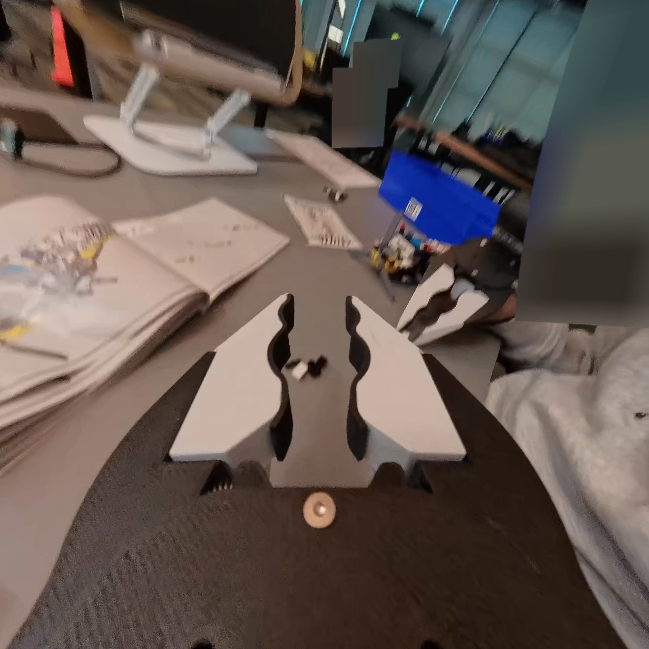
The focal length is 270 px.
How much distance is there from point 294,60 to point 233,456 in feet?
1.915

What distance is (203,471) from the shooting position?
60 mm

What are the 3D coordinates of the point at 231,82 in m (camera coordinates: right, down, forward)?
(-0.127, -0.328, 0.370)

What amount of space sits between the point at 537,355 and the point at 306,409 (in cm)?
37.1

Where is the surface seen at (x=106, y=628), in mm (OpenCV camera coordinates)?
(-30, 42, 38)

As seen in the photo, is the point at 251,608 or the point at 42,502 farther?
the point at 42,502

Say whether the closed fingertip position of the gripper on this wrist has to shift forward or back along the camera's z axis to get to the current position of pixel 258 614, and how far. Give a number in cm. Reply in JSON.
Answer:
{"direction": "back", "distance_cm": 11.4}

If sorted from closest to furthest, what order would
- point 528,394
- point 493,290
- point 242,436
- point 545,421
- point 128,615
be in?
1. point 128,615
2. point 242,436
3. point 545,421
4. point 528,394
5. point 493,290

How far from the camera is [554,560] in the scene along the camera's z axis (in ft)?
0.155

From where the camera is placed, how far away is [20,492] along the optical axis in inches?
5.24

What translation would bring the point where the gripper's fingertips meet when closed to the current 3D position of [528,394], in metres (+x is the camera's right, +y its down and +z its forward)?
(0.213, 0.087, 0.132)

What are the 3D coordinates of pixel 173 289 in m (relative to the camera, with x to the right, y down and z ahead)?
(-0.116, -0.027, 0.209)

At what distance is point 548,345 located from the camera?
1.273 ft

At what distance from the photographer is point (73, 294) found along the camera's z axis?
18.6 cm

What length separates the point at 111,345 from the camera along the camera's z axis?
184 millimetres

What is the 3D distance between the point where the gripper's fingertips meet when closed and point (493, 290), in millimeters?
251

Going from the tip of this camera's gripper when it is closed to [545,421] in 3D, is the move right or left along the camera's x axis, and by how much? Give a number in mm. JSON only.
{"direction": "right", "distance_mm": 205}

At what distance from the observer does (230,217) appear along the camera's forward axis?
375 mm

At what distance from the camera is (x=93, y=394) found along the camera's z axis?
0.171 m

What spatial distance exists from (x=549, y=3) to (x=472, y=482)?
740.9 cm

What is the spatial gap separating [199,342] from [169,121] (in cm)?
55.2

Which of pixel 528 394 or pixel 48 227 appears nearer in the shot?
pixel 48 227

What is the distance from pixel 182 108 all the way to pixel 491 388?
371.0 cm

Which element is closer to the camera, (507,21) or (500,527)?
(500,527)

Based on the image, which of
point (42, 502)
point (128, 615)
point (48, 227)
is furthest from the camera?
point (48, 227)

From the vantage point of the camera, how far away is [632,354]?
0.262 metres
